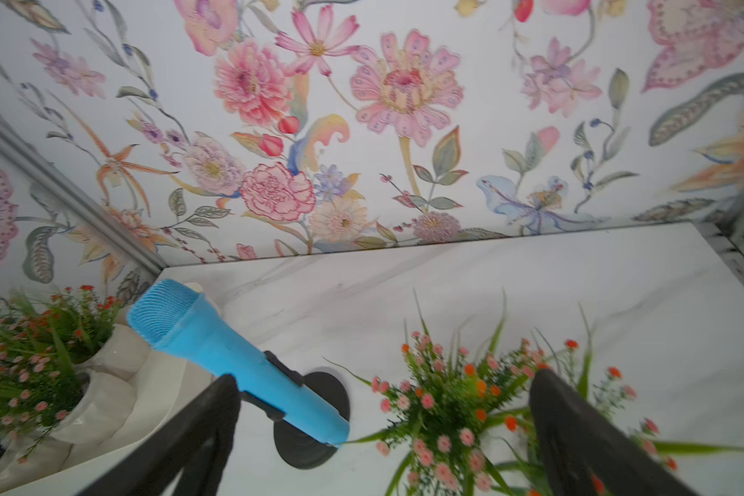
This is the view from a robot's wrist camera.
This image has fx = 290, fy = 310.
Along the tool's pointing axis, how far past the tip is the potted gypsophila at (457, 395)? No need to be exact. About 4in
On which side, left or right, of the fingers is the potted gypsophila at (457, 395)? Right
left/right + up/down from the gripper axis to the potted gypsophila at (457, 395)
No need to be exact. Right 3in and down 6in
